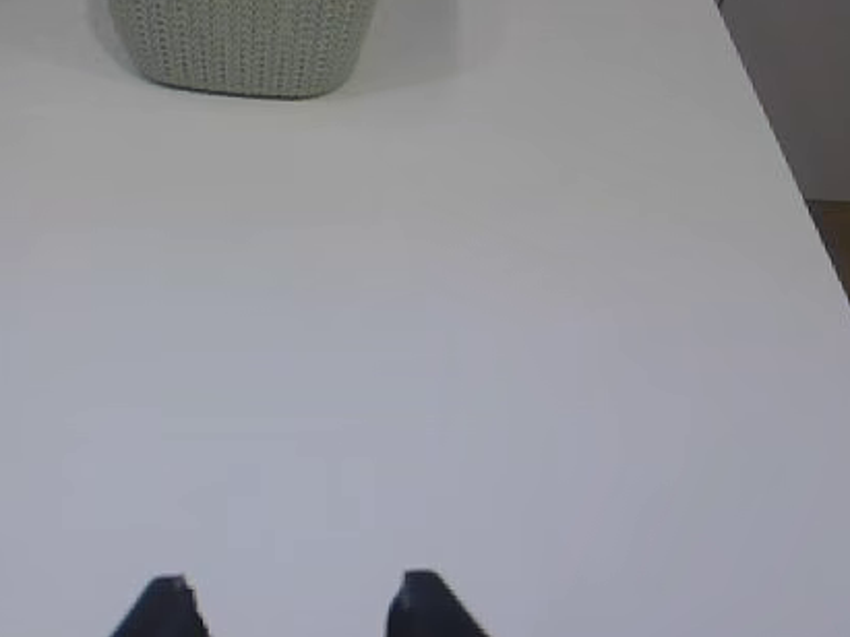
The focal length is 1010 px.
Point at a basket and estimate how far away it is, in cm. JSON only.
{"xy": [199, 27], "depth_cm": 51.4}
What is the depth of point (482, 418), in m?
0.418
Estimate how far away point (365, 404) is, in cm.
41.9
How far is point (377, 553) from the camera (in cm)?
37.6
